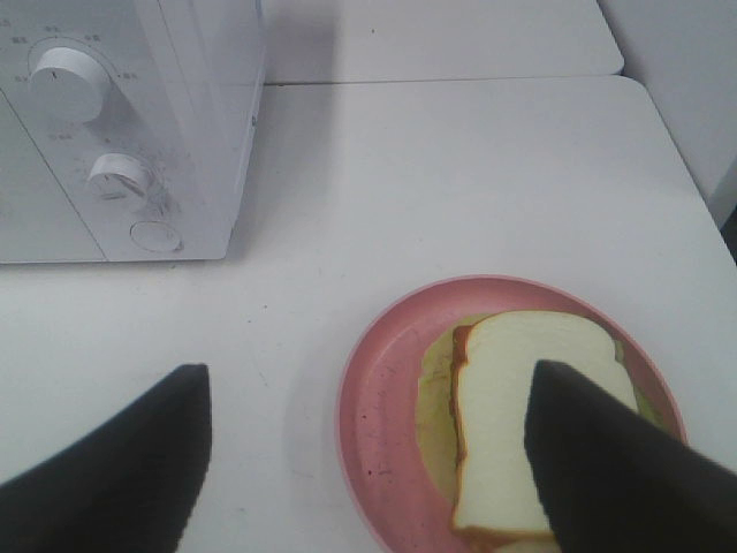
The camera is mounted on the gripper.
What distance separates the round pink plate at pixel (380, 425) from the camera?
38 centimetres.
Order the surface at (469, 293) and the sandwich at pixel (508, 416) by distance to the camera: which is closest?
The sandwich at pixel (508, 416).
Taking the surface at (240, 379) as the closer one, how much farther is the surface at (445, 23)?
28 centimetres.
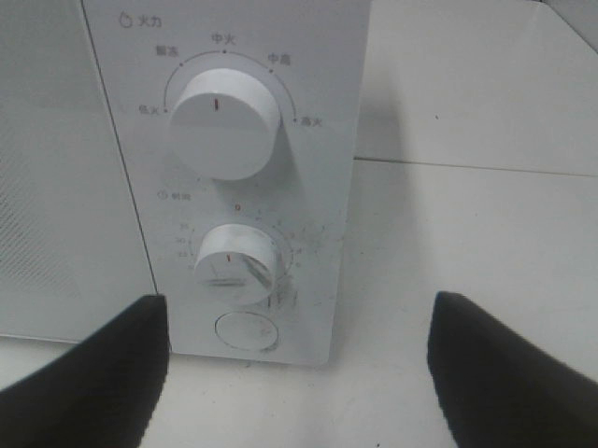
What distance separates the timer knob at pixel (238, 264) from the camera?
20 centimetres.
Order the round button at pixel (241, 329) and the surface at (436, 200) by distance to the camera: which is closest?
The round button at pixel (241, 329).
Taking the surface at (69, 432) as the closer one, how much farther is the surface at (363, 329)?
25 centimetres.
